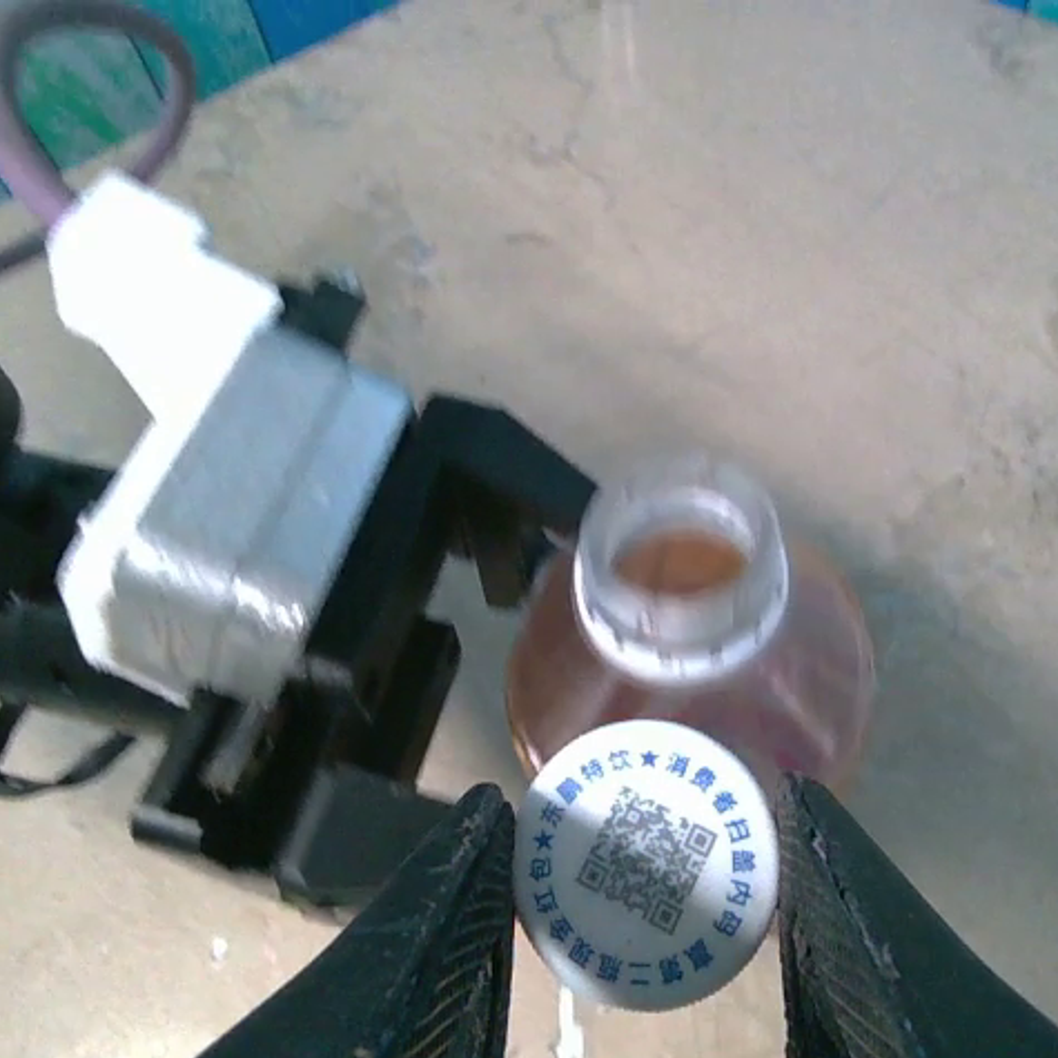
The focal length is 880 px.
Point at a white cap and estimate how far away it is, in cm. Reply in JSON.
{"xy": [644, 865], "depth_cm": 9.1}
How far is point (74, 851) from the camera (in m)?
0.282
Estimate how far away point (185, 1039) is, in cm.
24.9
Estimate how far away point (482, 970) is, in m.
0.081
